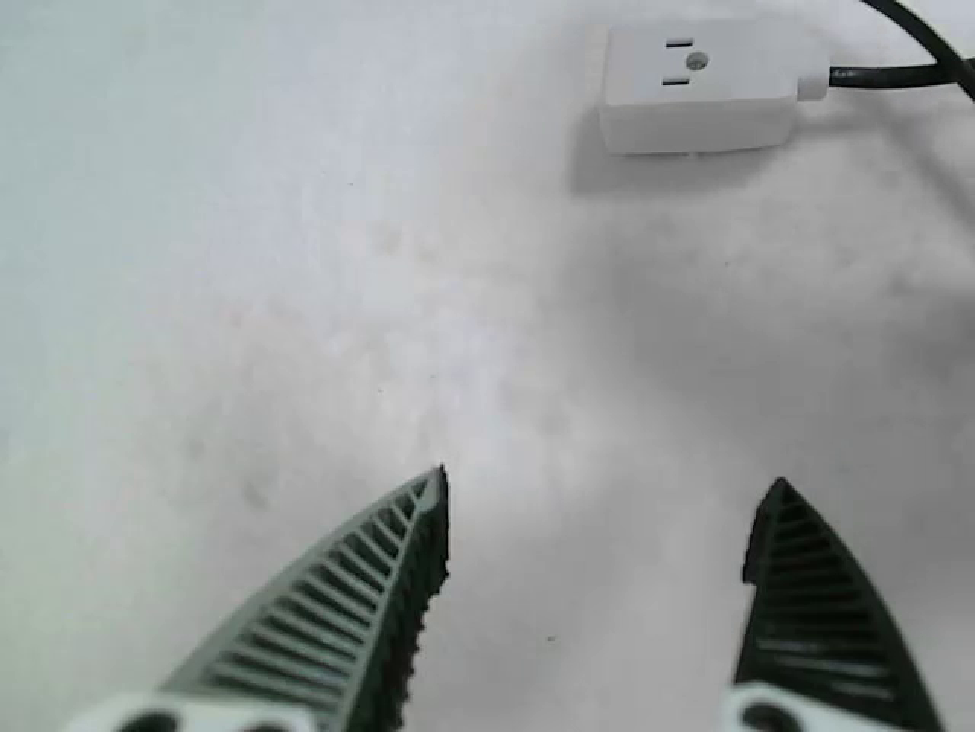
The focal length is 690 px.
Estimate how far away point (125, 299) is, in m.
0.240
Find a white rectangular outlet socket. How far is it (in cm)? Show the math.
Pixel: (700, 84)
Edge pixels: (601, 90), (827, 83)
Size in pixels = sqrt((827 - 601)**2 + (90 - 83)**2) = 226 px
Actual size ~ 5.6 cm
Distance = focal length * actual size / size in pixels = 690 * 5.6 / 226 = 17.1 cm
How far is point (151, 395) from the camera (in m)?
0.222
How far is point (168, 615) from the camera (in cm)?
19.4
